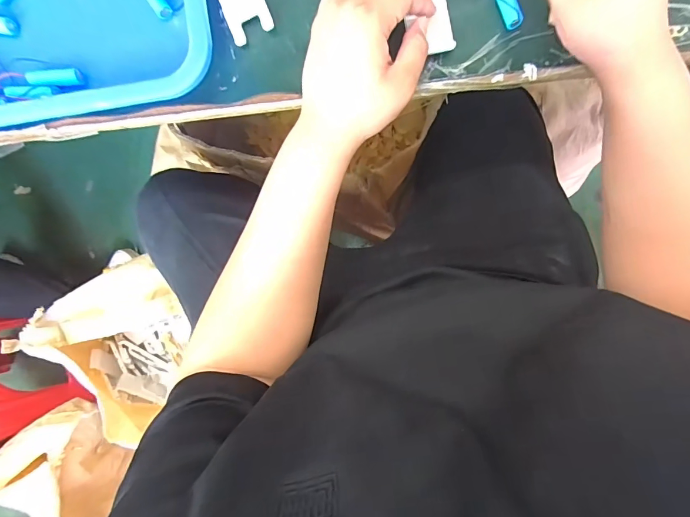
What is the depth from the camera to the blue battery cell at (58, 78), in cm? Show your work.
Opposite edges: (25, 79), (83, 76)
Actual size across the line of sight: about 5.4 cm
Size in pixels = sqrt((83 - 25)^2 + (79 - 76)^2) = 58 px
Focal length: about 370 px
Depth = focal length * actual size / size in pixels = 370 * 5.4 / 58 = 34.4 cm
